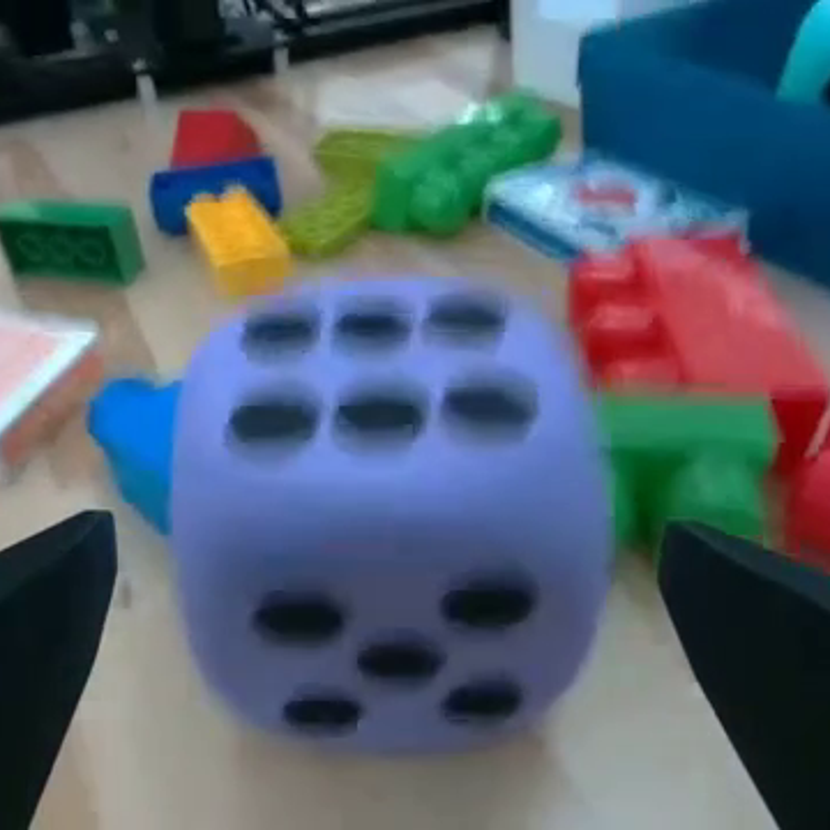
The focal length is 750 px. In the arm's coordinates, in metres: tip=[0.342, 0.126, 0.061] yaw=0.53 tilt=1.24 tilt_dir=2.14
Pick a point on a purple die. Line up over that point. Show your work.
Purple die: pixel (379, 508)
Where the gripper would land: (394, 544)
Gap right in the picture ≈ -0.002 m
Gap up in the picture ≈ 0.000 m
Picture right, in the arm's axes = (cos(yaw), sin(yaw)) = (cos(0.53), sin(0.53)) = (0.863, 0.506)
Picture up, in the arm's axes = (-sin(yaw), cos(yaw)) = (-0.506, 0.863)
Move = gap right × picture right + gap up × picture up = -0.002 × (0.863, 0.506) + 0.000 × (-0.506, 0.863) = (-0.002, -0.001) m
Target = tip + move = (0.342, 0.126) + (-0.002, -0.001) = (0.340, 0.125) m
Length of the move = √((-0.002)² + (-0.001)²) = 0.002 m
Already lined up (within 0.02 m)? 0.002 < 0.02, so yes
